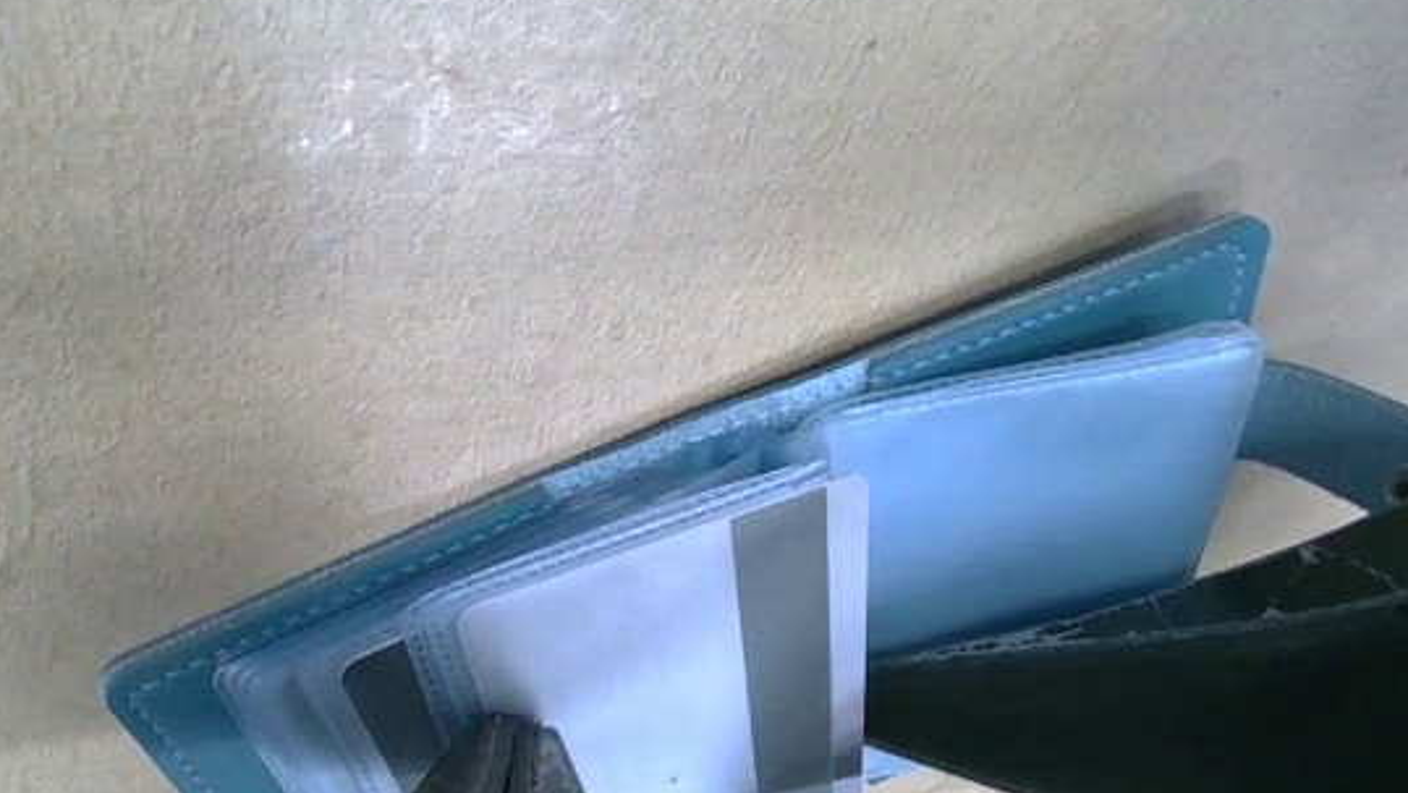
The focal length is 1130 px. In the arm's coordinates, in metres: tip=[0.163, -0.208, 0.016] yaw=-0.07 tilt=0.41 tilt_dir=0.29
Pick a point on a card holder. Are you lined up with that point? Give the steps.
Card holder: pixel (1328, 430)
Going straight down, the gripper lands at: (478, 672)
Gap right in the picture ≈ 0.141 m
Gap up in the picture ≈ 0.014 m
Picture right, in the arm's axes = (cos(yaw), sin(yaw)) = (cos(-0.07), sin(-0.07)) = (0.998, -0.070)
Picture up, in the arm's axes = (-sin(yaw), cos(yaw)) = (0.070, 0.998)
Move = gap right × picture right + gap up × picture up = 0.141 × (0.998, -0.070) + 0.014 × (0.070, 0.998) = (0.142, 0.004) m
Goal = tip + move = (0.163, -0.208) + (0.142, 0.004) = (0.305, -0.204) m
Length of the move = √(0.142² + 0.004²) = 0.142 m
Lined up (within 0.02 m)? 0.142 ≥ 0.02, so no
